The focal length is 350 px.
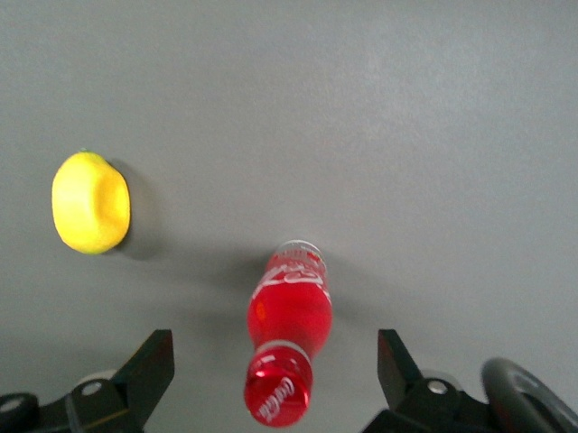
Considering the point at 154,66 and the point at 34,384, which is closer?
the point at 154,66

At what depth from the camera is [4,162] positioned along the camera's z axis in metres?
0.31

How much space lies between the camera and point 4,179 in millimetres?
314

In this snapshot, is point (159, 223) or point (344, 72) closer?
point (344, 72)

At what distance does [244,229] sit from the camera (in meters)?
0.31

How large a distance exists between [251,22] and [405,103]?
5.74 inches

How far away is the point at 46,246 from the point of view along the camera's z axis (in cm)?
32.1

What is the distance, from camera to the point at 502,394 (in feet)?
0.31

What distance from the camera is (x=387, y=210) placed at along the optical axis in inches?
12.00

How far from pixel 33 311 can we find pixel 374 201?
1.106ft

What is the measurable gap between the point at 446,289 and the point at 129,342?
300mm

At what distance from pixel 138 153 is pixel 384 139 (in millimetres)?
215

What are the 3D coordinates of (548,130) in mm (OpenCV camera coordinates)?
(216, -73, 292)

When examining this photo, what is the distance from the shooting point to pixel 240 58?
0.962ft

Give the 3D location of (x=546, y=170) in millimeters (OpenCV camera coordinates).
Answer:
(218, -39, 296)

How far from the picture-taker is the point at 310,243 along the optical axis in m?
0.31

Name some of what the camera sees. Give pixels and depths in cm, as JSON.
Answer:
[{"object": "coke bottle", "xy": [289, 346], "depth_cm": 14.4}]
